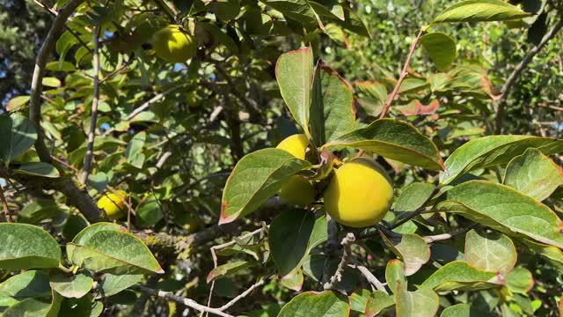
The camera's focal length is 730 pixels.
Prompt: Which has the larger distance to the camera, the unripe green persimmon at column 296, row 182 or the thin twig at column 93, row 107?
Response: thin twig

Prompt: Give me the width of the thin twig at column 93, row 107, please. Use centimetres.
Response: 0.8

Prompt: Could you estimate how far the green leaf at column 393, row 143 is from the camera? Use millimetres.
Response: 611

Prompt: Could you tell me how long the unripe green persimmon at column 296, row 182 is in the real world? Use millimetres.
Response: 66

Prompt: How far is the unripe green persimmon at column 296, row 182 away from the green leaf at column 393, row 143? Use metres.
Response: 0.110

